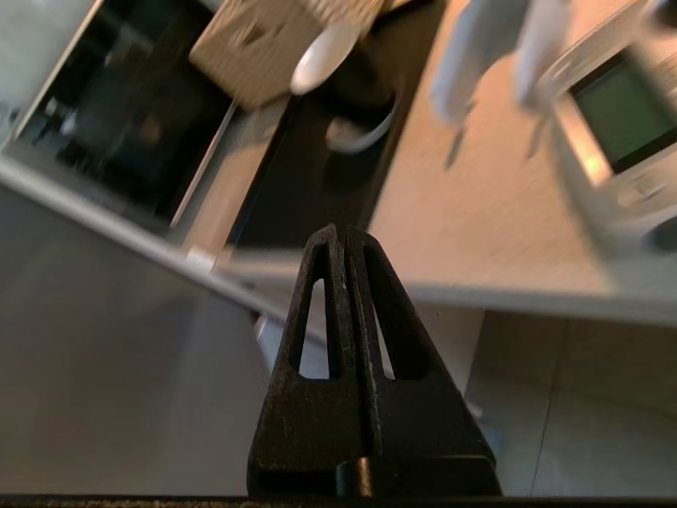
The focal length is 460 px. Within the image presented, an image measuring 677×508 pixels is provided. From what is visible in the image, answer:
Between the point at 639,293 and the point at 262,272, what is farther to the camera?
the point at 262,272

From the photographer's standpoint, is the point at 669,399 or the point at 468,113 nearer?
the point at 468,113

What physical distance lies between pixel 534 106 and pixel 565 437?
2.857 feet

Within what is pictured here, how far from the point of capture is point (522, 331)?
119.6cm

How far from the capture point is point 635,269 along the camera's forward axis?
11.82 inches

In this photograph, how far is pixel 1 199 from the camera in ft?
1.474

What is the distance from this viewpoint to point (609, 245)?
0.318 metres

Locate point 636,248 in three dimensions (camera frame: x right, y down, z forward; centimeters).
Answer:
(19.0, -0.4, 30.6)

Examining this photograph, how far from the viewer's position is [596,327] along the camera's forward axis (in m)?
1.080

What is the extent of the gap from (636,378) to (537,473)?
0.290m

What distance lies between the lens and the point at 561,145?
14.82 inches

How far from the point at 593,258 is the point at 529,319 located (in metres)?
0.935

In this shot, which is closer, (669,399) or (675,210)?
(675,210)

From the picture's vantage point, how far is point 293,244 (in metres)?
0.550

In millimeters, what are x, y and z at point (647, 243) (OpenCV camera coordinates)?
(178, -6, 278)

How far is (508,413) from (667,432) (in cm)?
30.4

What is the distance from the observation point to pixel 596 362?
1.057 m
